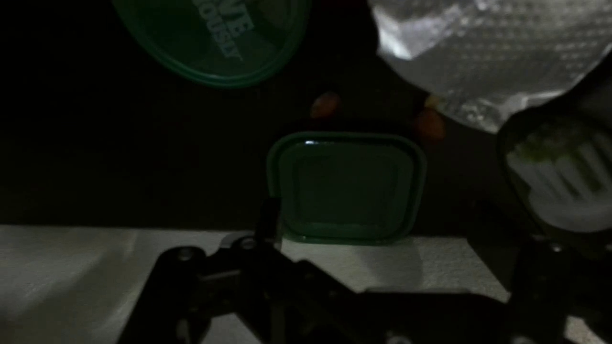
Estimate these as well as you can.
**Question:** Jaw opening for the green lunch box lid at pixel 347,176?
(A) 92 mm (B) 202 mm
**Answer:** A

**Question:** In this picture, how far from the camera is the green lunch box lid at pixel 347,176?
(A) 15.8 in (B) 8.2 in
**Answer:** B

